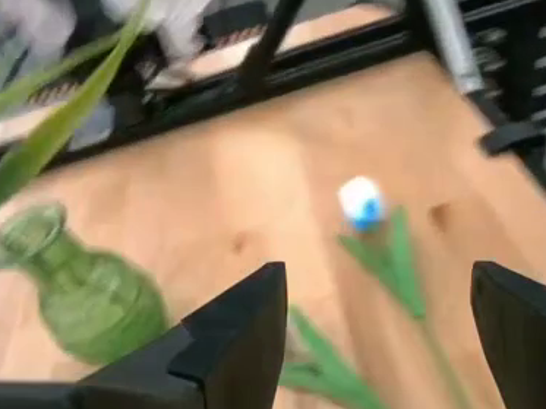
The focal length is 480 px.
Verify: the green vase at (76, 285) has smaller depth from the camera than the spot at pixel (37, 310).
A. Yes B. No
A. Yes

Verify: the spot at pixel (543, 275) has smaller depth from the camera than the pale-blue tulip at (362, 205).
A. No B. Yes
B. Yes

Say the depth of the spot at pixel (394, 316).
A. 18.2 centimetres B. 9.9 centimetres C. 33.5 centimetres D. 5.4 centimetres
C. 33.5 centimetres

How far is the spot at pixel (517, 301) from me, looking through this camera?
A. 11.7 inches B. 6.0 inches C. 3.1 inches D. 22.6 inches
C. 3.1 inches

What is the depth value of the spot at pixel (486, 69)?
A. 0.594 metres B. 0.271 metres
A. 0.594 metres

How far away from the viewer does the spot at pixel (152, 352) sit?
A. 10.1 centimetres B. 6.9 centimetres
B. 6.9 centimetres

